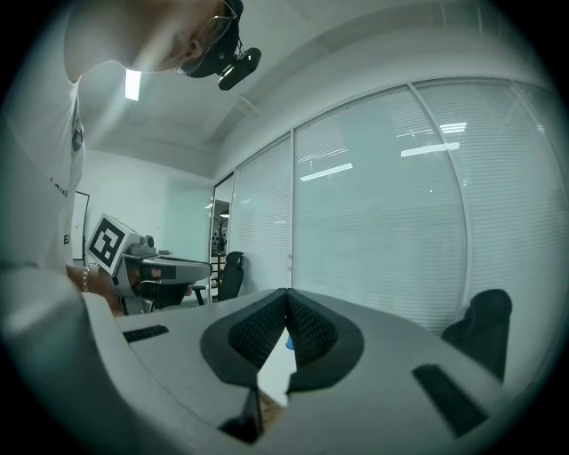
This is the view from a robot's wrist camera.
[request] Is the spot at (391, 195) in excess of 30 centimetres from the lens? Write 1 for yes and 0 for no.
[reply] 1
